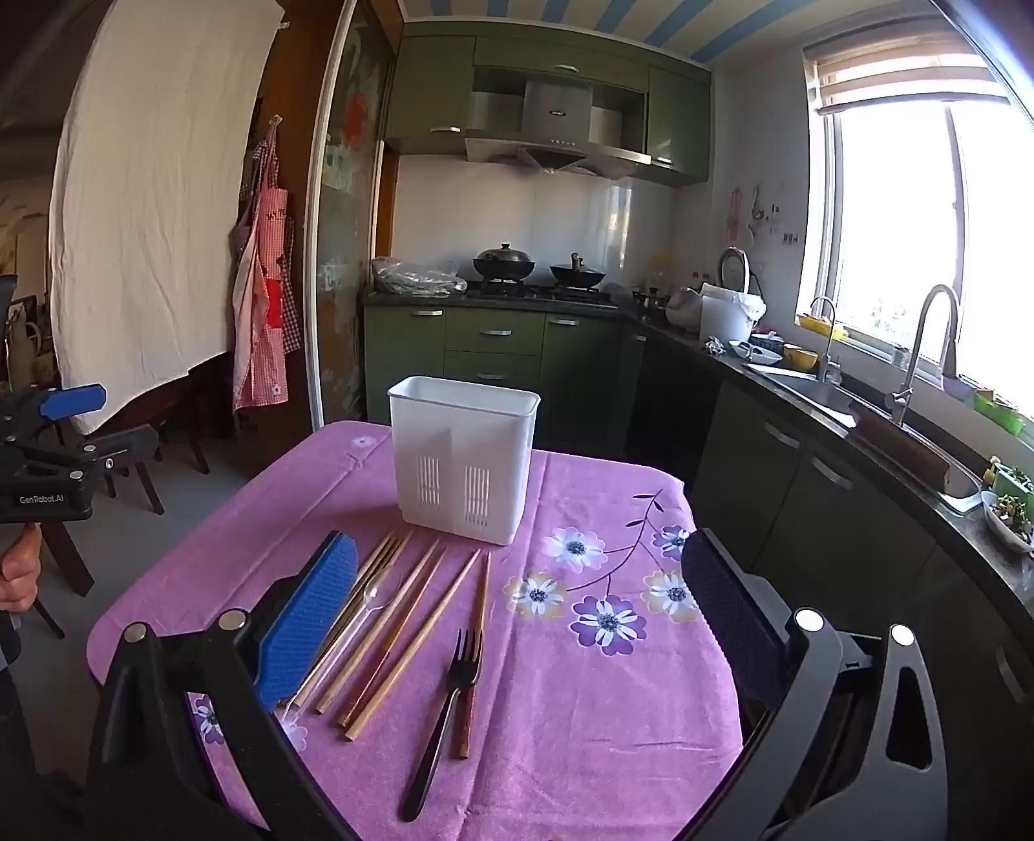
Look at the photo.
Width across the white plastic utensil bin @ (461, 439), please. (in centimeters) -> 14.1 cm
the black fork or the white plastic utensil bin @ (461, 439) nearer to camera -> the black fork
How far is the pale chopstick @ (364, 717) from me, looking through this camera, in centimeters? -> 22.0 cm
